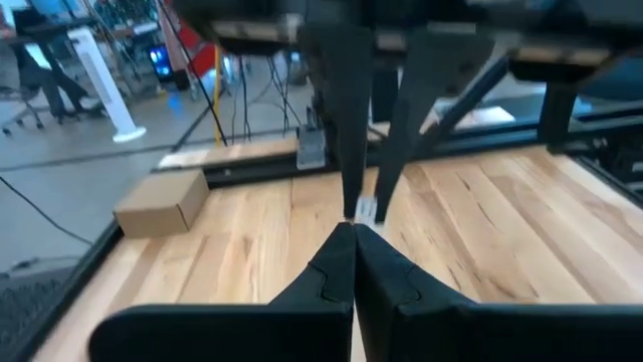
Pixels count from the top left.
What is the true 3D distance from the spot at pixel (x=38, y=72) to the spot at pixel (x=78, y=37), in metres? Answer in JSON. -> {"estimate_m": 1.27}
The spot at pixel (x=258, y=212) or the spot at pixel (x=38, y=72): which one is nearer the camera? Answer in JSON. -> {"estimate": "spot at pixel (x=258, y=212)"}
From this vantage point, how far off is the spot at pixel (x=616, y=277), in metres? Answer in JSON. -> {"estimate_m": 0.33}
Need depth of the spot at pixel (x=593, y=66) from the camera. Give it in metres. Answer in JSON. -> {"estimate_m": 0.14}
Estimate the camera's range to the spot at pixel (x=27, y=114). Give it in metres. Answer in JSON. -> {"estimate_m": 3.53}
